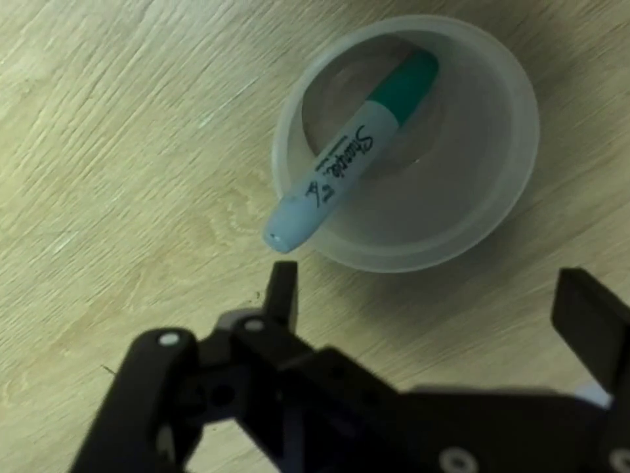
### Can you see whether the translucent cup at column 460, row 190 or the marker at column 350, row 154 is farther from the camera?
the translucent cup

